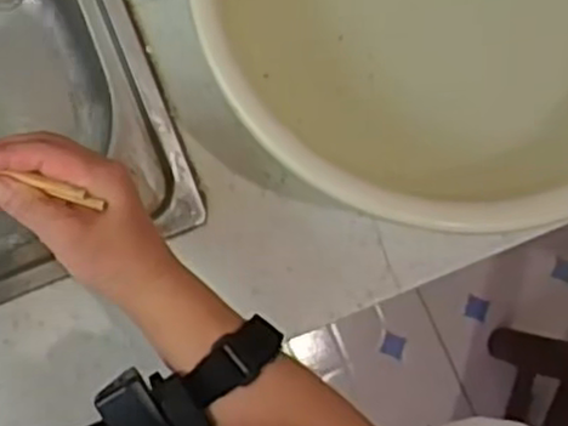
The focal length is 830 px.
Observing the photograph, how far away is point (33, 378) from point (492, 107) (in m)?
0.357

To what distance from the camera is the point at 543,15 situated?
0.591 m

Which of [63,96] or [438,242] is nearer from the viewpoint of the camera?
[438,242]

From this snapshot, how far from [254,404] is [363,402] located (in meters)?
0.981

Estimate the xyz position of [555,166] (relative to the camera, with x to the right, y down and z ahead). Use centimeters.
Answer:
(16.4, -3.0, 54.4)

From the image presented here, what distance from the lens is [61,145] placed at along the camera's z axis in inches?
18.54

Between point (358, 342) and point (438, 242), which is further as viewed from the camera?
point (358, 342)

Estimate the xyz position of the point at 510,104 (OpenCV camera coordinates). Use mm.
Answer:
(147, -73, 577)

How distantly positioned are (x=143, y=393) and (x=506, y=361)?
982 mm

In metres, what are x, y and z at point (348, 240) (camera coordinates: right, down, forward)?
(0.043, 0.018, 0.599)

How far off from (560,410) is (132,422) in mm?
792

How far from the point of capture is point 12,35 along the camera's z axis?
0.726 meters

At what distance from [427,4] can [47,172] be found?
0.298 meters

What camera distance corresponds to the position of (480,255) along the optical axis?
0.604 metres

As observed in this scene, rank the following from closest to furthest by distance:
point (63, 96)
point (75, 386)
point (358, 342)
point (75, 386) < point (63, 96) < point (358, 342)

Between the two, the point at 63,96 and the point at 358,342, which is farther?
the point at 358,342

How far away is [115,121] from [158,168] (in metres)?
0.047

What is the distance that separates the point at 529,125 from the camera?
0.568 meters

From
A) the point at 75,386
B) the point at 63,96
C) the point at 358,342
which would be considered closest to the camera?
the point at 75,386

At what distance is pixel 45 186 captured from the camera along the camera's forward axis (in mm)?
457

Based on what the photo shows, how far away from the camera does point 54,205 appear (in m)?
0.458

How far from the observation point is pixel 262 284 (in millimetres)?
582

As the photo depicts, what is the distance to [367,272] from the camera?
1.966 ft
